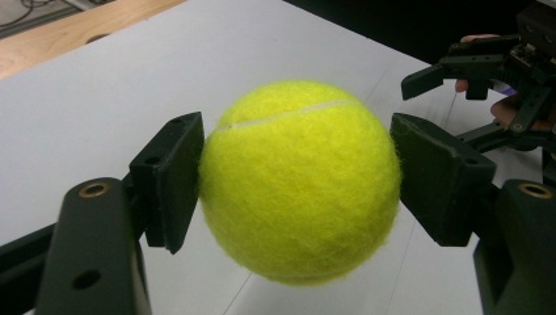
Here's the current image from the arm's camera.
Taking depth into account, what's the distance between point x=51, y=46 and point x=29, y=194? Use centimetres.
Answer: approx. 23.7 centimeters
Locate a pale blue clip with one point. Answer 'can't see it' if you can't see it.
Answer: can't see it
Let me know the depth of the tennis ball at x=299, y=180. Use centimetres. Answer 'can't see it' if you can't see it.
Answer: approx. 7.5 centimeters
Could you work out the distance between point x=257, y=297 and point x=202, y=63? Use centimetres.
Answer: approx. 26.2 centimeters
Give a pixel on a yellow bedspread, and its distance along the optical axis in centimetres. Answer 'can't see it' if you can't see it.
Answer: can't see it
